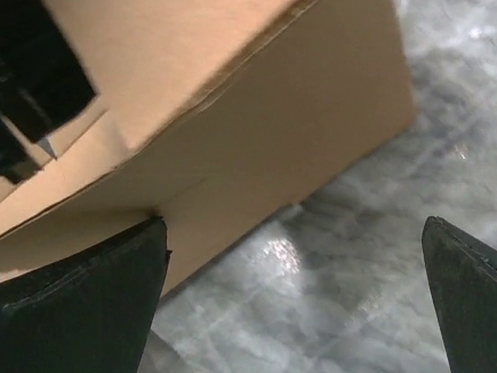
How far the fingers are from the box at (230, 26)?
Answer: 81 mm
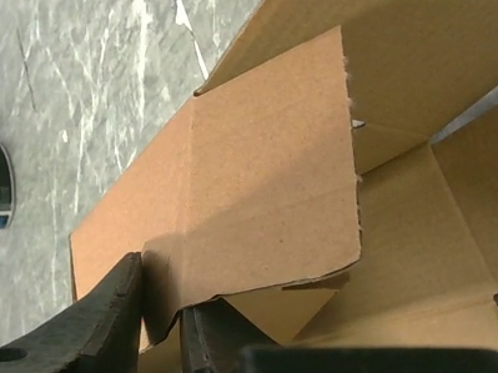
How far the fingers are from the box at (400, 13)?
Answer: 93 mm
